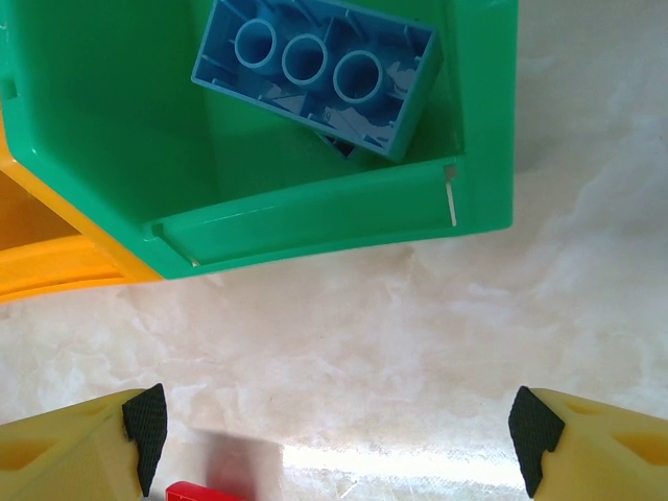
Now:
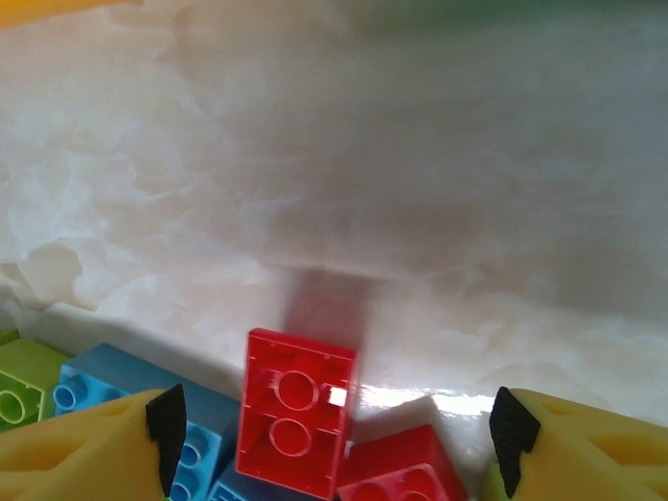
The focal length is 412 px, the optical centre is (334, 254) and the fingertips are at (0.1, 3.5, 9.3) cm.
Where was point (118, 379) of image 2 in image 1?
out of view
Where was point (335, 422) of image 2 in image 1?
out of view
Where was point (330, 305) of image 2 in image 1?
[233, 458]
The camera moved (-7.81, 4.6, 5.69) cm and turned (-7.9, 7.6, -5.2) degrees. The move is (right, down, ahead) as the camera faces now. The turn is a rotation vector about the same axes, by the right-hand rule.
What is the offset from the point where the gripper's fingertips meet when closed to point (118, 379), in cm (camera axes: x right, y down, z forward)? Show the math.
Match in image 1: out of view, so can't triangulate
Depth ≈ 14.2 cm
Right of the camera = (x - centre x) * depth / focal length = (118 - 334) * 14.2 / 412 = -7.4 cm
Down from the camera = (y - centre y) * depth / focal length = (379 - 254) * 14.2 / 412 = 4.3 cm
From the fingertips = (right, down, depth) - fingertips = (-7.4, 4.3, 14.2) - (0.1, 3.5, 9.3) = (-7.5, 0.8, 4.9) cm
Is that point where the fingertips would close? no
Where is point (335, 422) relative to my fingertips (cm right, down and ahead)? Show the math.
Match in image 1: out of view, so can't triangulate
Depth ≈ 12.2 cm
Right of the camera = (x - centre x) * depth / focal length = (335 - 334) * 12.2 / 412 = 0.0 cm
Down from the camera = (y - centre y) * depth / focal length = (422 - 254) * 12.2 / 412 = 5.0 cm
From the fingertips = (right, down, depth) - fingertips = (0.0, 5.0, 12.2) - (0.1, 3.5, 9.3) = (-0.1, 1.5, 2.9) cm
Is that point where the fingertips would close? no
